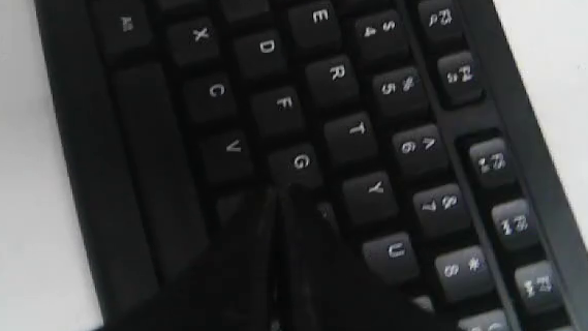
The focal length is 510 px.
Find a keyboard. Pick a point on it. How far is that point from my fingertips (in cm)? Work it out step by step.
Where the fingertips would meet: at (277, 249), depth ≈ 12.0 cm
Keyboard: at (148, 138), depth ≈ 15.6 cm
Ahead = object depth - fingertip depth = 15.6 - 12.0 = 3.6 cm
Right of the fingertips ≈ -3.9 cm
Down from the fingertips ≈ -2.4 cm
Distance = √(ahead² + right² + down²) = √(3.6² + (-3.9)² + (-2.4)²) = 5.8 cm
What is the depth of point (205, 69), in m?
0.16
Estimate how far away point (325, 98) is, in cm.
15.7
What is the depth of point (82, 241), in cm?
16.9
